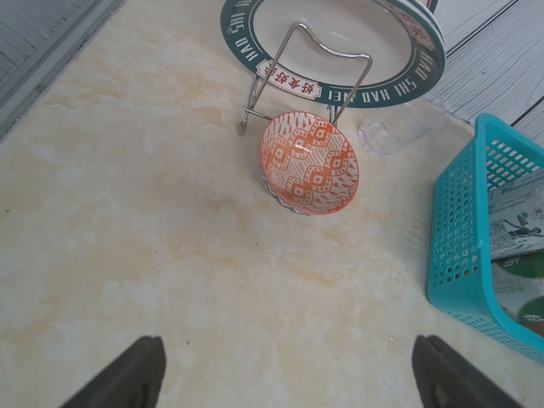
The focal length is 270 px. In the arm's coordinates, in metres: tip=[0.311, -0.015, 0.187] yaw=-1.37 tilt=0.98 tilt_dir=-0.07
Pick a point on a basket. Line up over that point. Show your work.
Basket: pixel (501, 154)
Going straight down, the gripper lands at: (210, 337)
Offset right in the picture ≈ 0.376 m
Offset up in the picture ≈ 0.217 m
Picture right, in the arm's axes = (cos(yaw), sin(yaw)) = (cos(-1.37), sin(-1.37)) = (0.199, -0.980)
Picture up, in the arm's axes = (-sin(yaw), cos(yaw)) = (0.980, 0.199)
Move = offset right × picture right + offset up × picture up = 0.376 × (0.199, -0.980) + 0.217 × (0.980, 0.199) = (0.287, -0.325) m
Target = tip + move = (0.311, -0.015) + (0.287, -0.325) = (0.598, -0.340) m
Distance to move = √(0.287² + (-0.325)²) = 0.434 m
Lined up before moving (within 0.02 m)? 0.434 ≥ 0.02, so no
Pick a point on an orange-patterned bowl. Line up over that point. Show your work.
Orange-patterned bowl: pixel (307, 154)
Going straight down, the gripper lands at: (210, 337)
Offset right in the picture ≈ 0.096 m
Offset up in the picture ≈ 0.189 m
Picture right, in the arm's axes = (cos(yaw), sin(yaw)) = (cos(-1.37), sin(-1.37)) = (0.199, -0.980)
Picture up, in the arm's axes = (-sin(yaw), cos(yaw)) = (0.980, 0.199)
Move = offset right × picture right + offset up × picture up = 0.096 × (0.199, -0.980) + 0.189 × (0.980, 0.199) = (0.204, -0.056) m
Target = tip + move = (0.311, -0.015) + (0.204, -0.056) = (0.515, -0.071) m
Distance to move = √(0.204² + (-0.056)²) = 0.212 m
Lined up before moving (within 0.02 m)? 0.212 ≥ 0.02, so no
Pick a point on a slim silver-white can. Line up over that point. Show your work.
Slim silver-white can: pixel (542, 216)
Going straight down, the gripper lands at: (210, 337)
Offset right in the picture ≈ 0.315 m
Offset up in the picture ≈ 0.105 m
Picture right, in the arm's axes = (cos(yaw), sin(yaw)) = (cos(-1.37), sin(-1.37)) = (0.199, -0.980)
Picture up, in the arm's axes = (-sin(yaw), cos(yaw)) = (0.980, 0.199)
Move = offset right × picture right + offset up × picture up = 0.315 × (0.199, -0.980) + 0.105 × (0.980, 0.199) = (0.166, -0.288) m
Target = tip + move = (0.311, -0.015) + (0.166, -0.288) = (0.477, -0.303) m
Distance to move = √(0.166² + (-0.288)²) = 0.332 m
Lined up before moving (within 0.02 m)? 0.332 ≥ 0.02, so no
